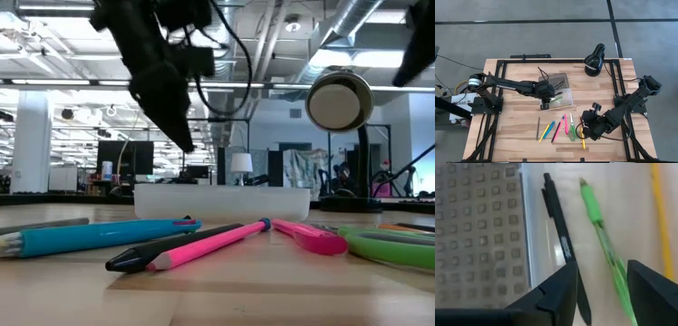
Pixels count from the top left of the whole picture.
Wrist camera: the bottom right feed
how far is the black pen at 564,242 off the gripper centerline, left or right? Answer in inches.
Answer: 1 in to the left
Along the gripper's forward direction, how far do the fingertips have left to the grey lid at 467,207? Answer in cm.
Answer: 12 cm
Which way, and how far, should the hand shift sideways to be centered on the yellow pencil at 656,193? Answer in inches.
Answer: 2 in to the right
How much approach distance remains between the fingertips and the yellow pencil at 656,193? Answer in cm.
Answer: 9 cm
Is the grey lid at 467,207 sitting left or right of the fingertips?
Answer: left
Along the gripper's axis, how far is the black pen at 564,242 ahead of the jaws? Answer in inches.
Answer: 3 in
